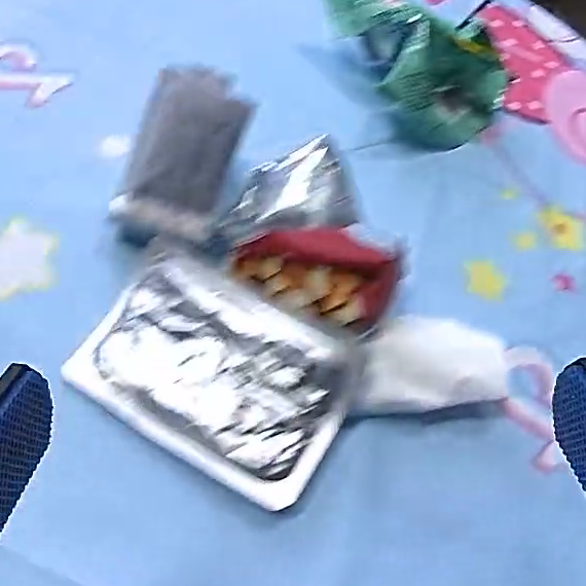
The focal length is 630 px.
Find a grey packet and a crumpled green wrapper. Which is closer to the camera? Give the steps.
Grey packet: at (185, 152), depth ≈ 24.5 cm
Crumpled green wrapper: at (427, 75), depth ≈ 33.0 cm
Comparison: 24.5 < 33.0
Answer: grey packet
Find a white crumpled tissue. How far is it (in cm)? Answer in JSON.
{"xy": [437, 368], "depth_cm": 23.7}
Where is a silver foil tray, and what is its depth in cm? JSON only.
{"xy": [221, 383], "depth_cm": 21.7}
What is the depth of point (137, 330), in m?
0.227
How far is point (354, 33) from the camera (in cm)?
34.4
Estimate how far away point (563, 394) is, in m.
0.108
